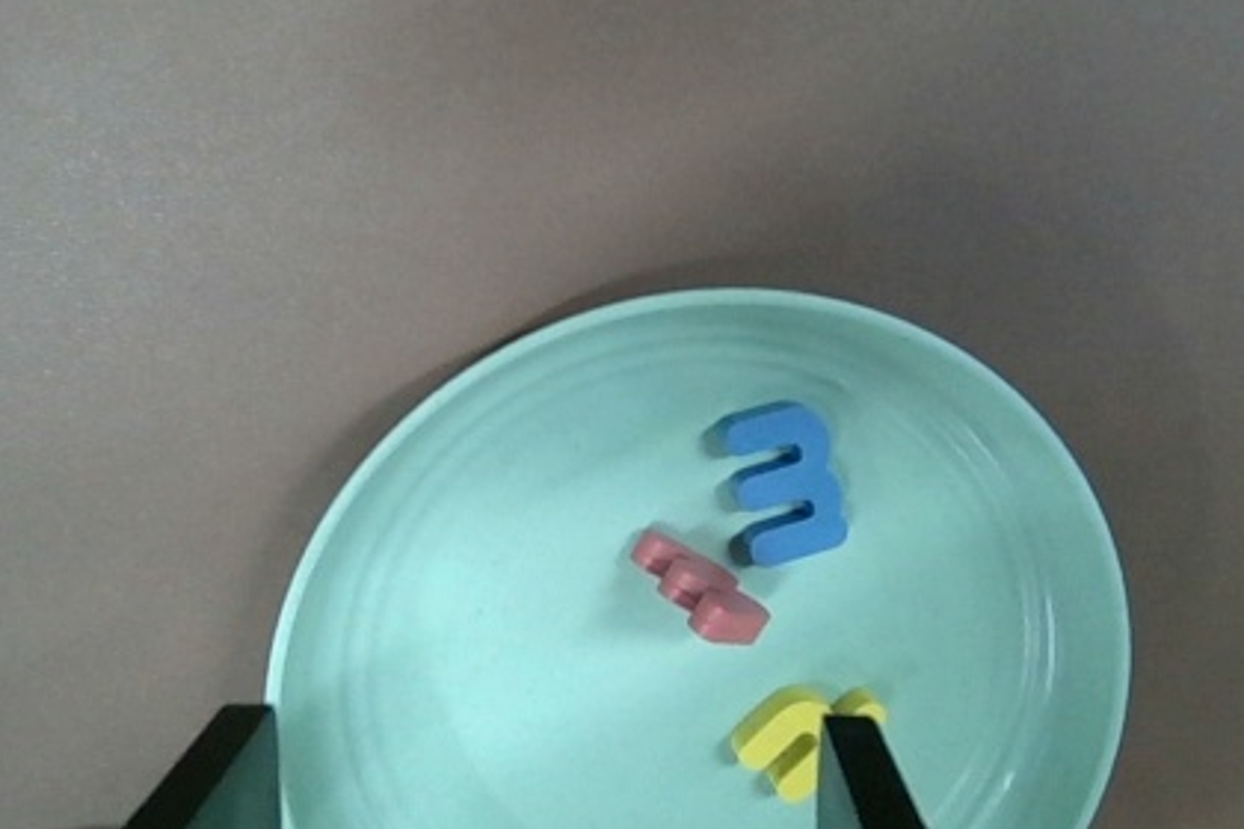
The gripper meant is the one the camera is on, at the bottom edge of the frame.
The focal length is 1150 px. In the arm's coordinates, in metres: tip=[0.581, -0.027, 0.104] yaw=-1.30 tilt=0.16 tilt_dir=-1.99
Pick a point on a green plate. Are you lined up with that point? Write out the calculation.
Green plate: at (525, 522)
Spot straight below the gripper: (522, 537)
Offset right in the image ≈ 0.001 m
Offset up in the image ≈ 0.004 m
Image right, in the arm's axes = (cos(yaw), sin(yaw)) = (cos(-1.30), sin(-1.30)) = (0.267, -0.964)
Image up, in the arm's axes = (-sin(yaw), cos(yaw)) = (0.964, 0.267)
Move = offset right · image right + offset up · image up = 0.001 · (0.267, -0.964) + 0.004 · (0.964, 0.267) = (0.004, 0.000) m
New position = tip + move = (0.581, -0.027) + (0.004, 0.000) = (0.585, -0.027) m
Distance to move = √(0.004² + 0.000²) = 0.004 m
Lined up (within 0.02 m)? 0.004 < 0.02, so yes
